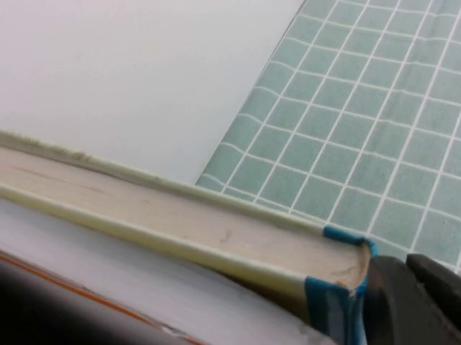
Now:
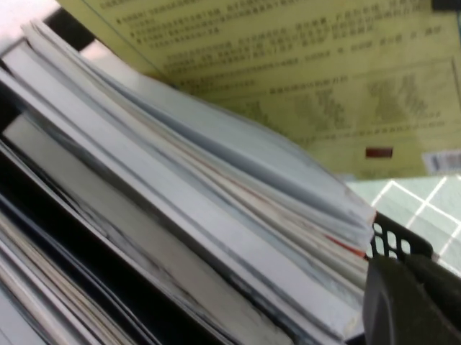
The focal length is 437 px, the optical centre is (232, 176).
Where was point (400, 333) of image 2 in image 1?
on the gripper
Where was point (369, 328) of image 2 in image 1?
on the gripper
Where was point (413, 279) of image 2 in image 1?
on the gripper
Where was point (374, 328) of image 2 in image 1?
on the gripper
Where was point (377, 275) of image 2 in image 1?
on the gripper
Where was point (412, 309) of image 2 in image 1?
on the gripper
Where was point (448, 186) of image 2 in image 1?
hidden
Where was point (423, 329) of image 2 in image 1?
on the gripper
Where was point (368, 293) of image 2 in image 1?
on the gripper
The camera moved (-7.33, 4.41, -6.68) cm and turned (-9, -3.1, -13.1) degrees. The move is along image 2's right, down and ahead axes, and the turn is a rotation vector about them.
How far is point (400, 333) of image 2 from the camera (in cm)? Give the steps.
Match in image 1: it moves with the camera, so can't triangulate
Estimated depth ~ 7.6 cm
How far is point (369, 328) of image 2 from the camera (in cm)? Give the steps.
Match in image 1: it moves with the camera, so can't triangulate
Estimated depth ~ 11.0 cm
